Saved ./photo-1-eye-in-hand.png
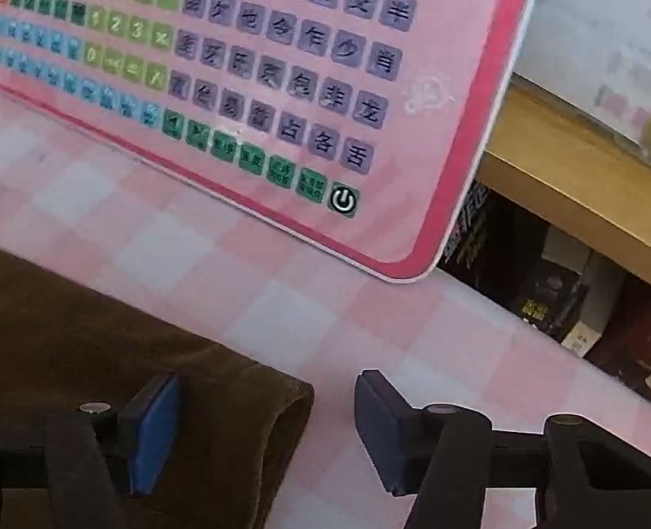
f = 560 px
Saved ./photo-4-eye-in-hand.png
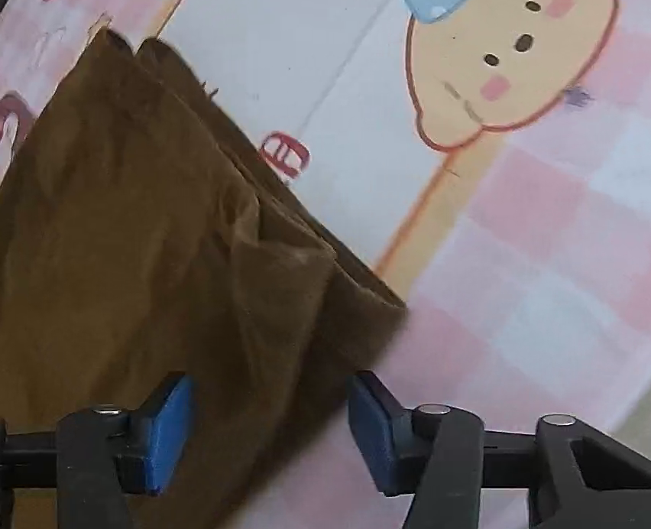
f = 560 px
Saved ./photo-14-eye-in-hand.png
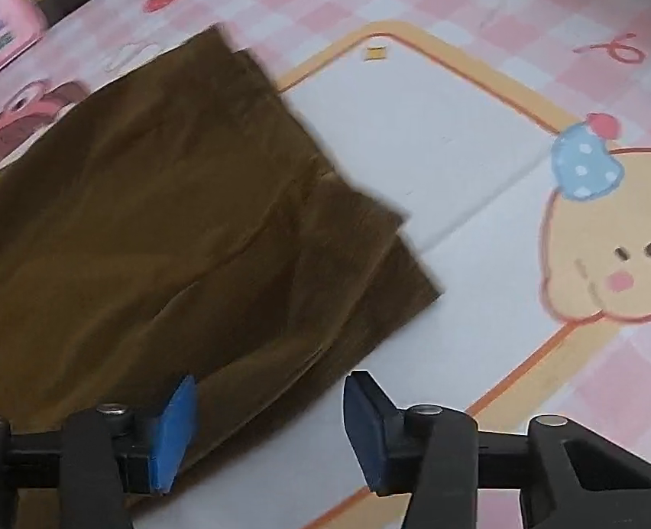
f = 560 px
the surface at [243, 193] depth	240 mm
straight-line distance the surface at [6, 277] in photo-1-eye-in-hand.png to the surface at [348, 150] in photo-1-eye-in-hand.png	124 mm
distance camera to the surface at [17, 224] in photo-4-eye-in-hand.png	285 mm
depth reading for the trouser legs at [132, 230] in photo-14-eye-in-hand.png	247 mm
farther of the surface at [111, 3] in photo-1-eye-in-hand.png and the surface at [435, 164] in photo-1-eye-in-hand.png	the surface at [111, 3] in photo-1-eye-in-hand.png
